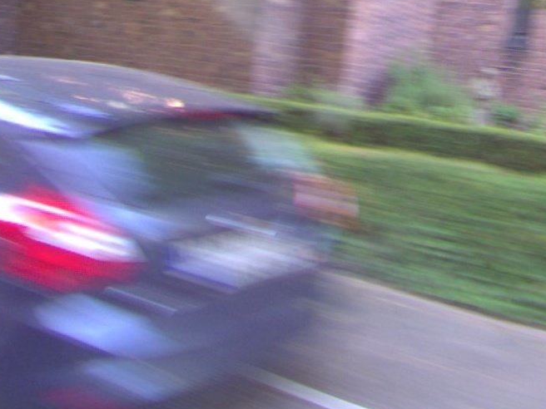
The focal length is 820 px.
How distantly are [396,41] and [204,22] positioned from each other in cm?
441

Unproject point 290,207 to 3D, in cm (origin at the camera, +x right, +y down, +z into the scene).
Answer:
(8, 1, 352)

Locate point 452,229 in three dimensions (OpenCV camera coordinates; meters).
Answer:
(1.23, 0.18, 5.61)

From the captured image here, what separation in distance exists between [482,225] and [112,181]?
3.06 meters

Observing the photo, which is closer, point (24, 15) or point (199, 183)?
point (199, 183)

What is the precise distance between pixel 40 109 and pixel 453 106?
1280cm

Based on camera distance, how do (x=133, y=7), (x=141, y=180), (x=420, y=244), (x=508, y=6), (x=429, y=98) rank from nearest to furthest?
(x=141, y=180) < (x=420, y=244) < (x=429, y=98) < (x=508, y=6) < (x=133, y=7)

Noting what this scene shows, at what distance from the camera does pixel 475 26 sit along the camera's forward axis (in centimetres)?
1917

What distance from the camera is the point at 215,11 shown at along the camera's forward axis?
59.4ft

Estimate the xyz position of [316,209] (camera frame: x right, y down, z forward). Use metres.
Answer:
(0.20, 0.02, 3.73)

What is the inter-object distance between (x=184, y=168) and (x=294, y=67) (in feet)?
44.0

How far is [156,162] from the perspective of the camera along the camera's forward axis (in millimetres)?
3290

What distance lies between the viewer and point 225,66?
706 inches

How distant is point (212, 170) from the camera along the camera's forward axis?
343 centimetres

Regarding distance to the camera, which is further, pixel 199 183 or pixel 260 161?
pixel 260 161

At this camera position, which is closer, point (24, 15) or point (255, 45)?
point (255, 45)

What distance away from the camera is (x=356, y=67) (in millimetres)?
16033

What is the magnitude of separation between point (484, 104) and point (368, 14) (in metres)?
3.03

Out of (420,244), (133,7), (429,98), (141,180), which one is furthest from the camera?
(133,7)

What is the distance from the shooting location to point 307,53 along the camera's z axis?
1644 cm

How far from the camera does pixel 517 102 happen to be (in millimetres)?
18464

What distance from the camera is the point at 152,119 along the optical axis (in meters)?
3.41

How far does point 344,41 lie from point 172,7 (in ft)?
16.3
